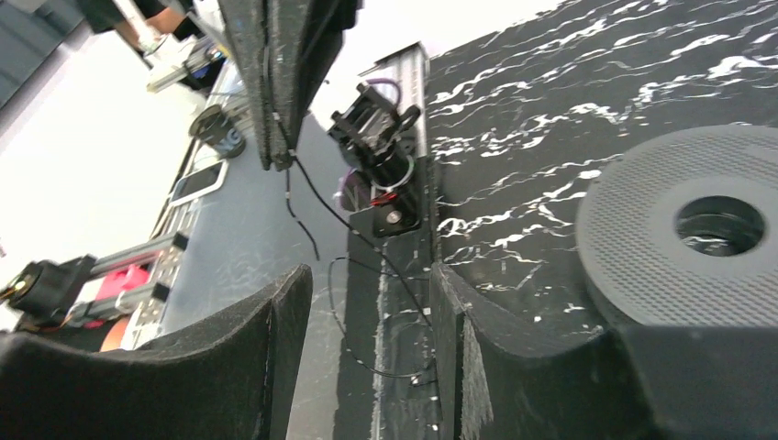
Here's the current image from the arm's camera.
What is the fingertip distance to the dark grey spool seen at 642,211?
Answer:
roughly 0.287m
